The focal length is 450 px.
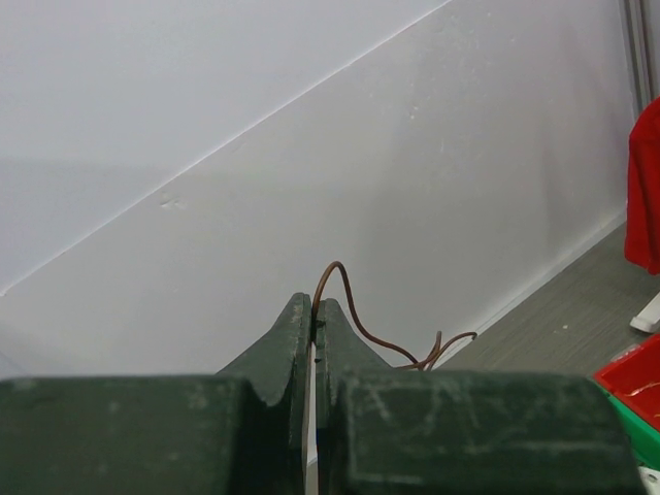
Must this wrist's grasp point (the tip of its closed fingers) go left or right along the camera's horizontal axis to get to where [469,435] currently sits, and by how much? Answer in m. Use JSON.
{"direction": "right", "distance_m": 0.016}

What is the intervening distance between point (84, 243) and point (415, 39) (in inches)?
22.24

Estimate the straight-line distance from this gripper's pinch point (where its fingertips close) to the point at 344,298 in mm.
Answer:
642

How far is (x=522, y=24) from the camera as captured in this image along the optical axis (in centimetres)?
74.0

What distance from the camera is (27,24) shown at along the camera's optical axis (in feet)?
1.645

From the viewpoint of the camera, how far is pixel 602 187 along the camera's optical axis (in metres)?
0.934

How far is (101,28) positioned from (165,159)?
17.1 centimetres

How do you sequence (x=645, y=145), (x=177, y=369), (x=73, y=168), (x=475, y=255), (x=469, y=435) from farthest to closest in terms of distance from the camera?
(x=475, y=255) → (x=177, y=369) → (x=645, y=145) → (x=73, y=168) → (x=469, y=435)

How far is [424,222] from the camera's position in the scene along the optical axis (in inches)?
31.34

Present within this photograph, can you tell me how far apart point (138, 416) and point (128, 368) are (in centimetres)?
72.9

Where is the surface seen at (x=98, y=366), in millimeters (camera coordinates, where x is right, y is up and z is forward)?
(-348, -179, 655)

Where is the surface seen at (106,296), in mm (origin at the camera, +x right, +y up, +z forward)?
(-321, -70, 629)

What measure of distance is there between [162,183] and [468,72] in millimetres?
513

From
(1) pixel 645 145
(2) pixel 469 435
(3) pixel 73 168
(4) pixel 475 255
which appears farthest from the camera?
(4) pixel 475 255

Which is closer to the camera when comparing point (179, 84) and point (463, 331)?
point (179, 84)

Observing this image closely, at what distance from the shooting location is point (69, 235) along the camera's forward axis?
585 millimetres

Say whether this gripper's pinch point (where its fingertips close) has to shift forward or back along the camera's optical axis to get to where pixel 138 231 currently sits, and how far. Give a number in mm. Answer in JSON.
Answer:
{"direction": "forward", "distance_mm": 468}

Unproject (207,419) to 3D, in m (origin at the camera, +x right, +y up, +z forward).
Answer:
(-0.009, -0.013, 0.033)

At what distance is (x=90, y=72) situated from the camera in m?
0.539

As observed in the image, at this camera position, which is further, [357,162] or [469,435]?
[357,162]

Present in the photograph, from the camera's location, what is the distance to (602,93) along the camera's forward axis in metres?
0.853

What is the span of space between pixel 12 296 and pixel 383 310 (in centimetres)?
58.0

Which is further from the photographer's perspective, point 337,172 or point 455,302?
point 455,302

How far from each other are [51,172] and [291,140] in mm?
322

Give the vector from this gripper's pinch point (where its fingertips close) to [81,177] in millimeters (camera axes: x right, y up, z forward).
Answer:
(-317, 109, 421)

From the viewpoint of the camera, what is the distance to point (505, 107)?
78.2cm

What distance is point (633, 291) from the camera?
81.7 cm
